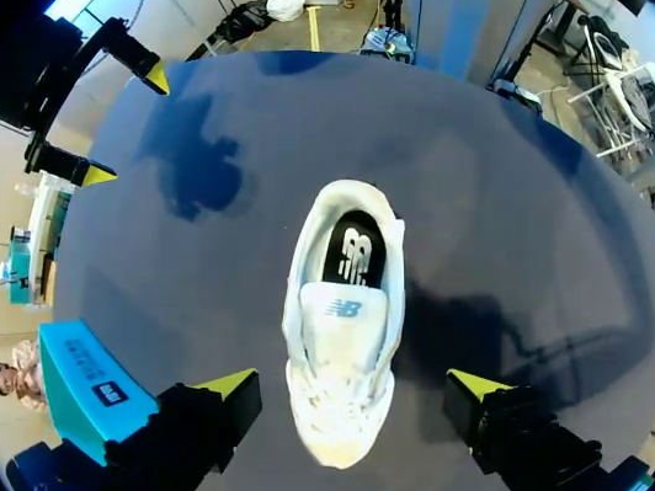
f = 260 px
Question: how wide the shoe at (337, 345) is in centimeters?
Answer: 8.9 cm.

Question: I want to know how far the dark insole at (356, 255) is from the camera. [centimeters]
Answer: 24.1 cm.

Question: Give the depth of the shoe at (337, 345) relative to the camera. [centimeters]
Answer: 19.0 cm.

